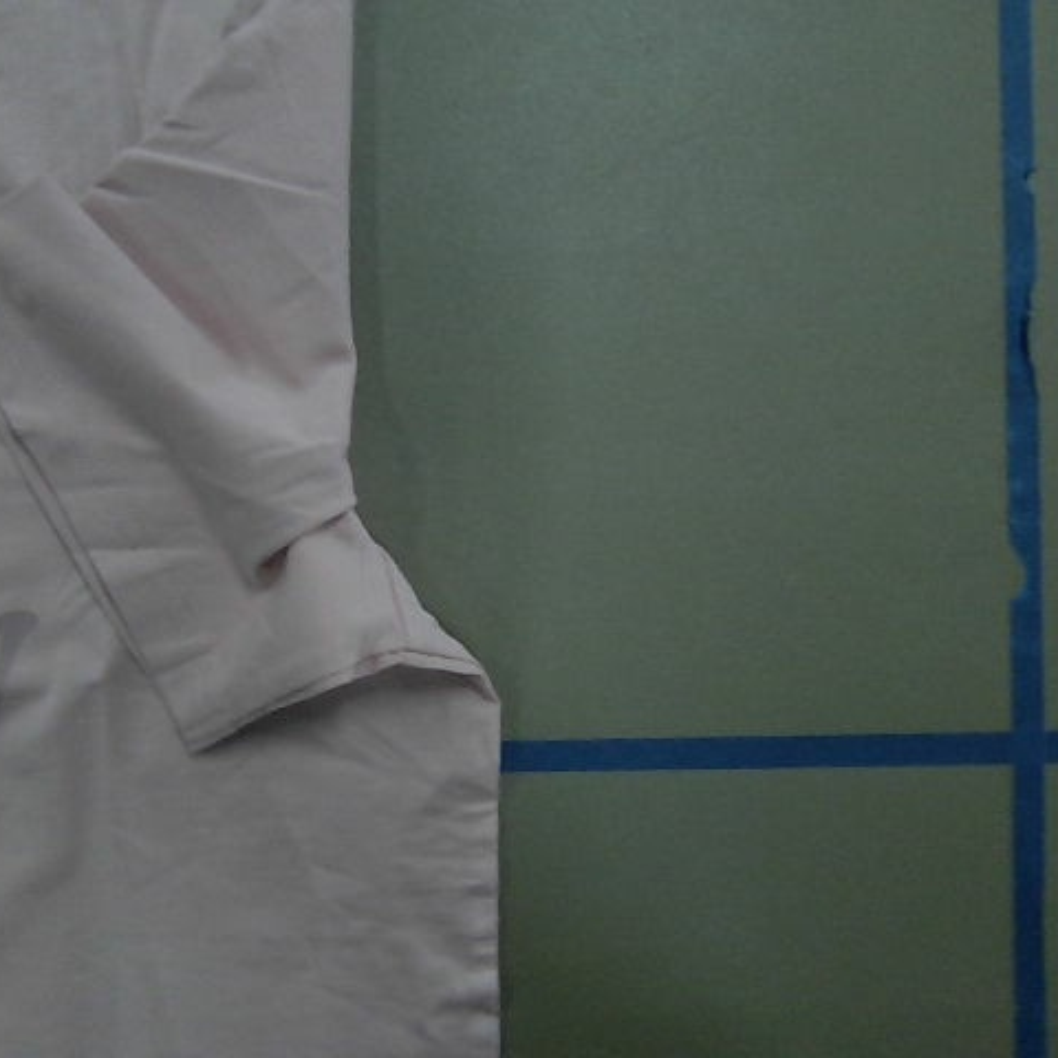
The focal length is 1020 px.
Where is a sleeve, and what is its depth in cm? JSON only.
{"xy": [146, 325], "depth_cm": 31.2}
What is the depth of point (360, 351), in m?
0.31
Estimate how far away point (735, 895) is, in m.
0.31
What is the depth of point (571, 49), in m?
0.32
